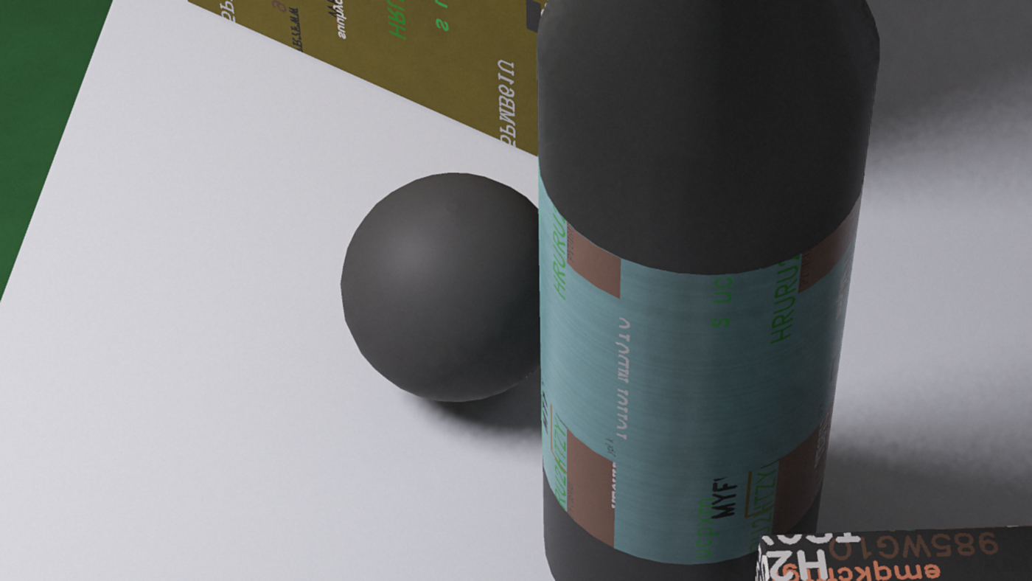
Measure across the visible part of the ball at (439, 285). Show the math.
Real size ≈ 6.5 cm
Edges: (438, 174), (441, 400)
Apparent size = √((441 - 438)² + (400 - 174)²) = 226 px
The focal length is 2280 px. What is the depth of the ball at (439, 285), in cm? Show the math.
Depth = focal length · real size / apparent size = 2280 · 6.5 / 226 = 65.6 cm
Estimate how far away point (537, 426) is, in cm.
67.0
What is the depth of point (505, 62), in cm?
72.3
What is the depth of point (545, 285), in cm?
55.0
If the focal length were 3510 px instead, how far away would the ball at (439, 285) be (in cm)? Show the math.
Depth = focal length · real size / apparent size = 3510 · 6.5 / 226 = 101.0 cm
